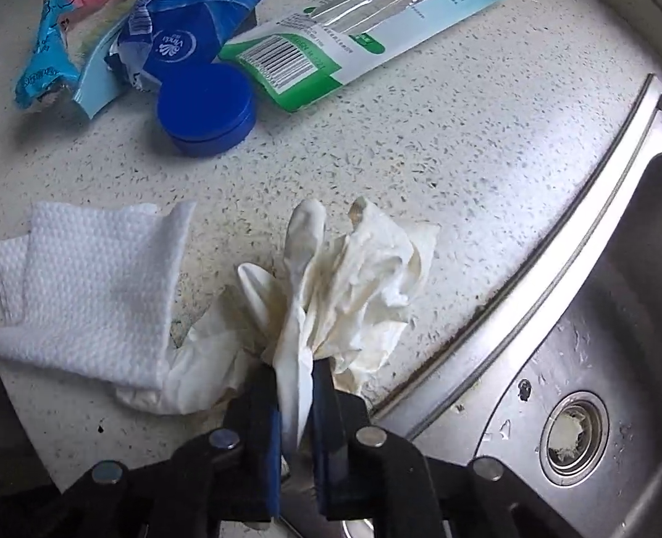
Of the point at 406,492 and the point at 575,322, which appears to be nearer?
the point at 406,492

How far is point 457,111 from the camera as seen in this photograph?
18.6cm

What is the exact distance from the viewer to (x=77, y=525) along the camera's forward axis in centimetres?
4.9

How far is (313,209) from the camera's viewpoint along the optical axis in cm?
13.1

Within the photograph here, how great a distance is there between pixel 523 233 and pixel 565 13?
243 millimetres

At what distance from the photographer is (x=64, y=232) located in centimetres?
15.7

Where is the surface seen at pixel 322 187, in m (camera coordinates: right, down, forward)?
(-0.004, -0.038, 0.171)

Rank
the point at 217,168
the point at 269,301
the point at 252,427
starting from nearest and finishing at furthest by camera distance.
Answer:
the point at 252,427 → the point at 269,301 → the point at 217,168

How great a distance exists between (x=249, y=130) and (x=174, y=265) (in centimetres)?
7.8

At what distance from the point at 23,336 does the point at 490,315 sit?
0.224 m

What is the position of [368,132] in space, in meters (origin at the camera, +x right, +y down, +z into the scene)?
(0.020, -0.068, 0.180)

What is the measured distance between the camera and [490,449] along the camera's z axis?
146mm

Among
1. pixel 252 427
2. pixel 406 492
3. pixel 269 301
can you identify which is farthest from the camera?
pixel 269 301

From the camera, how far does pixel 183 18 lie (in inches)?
6.18

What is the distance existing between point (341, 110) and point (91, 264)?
5.81 inches

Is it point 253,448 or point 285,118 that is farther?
point 285,118

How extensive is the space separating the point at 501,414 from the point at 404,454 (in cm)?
10.1

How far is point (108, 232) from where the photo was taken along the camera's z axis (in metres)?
0.158

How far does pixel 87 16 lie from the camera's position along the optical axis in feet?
0.673

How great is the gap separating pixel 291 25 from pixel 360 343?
17.8 cm

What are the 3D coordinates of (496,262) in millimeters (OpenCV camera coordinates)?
(78, -3, 164)

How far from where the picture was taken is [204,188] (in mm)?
169

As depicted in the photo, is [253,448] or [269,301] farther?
[269,301]
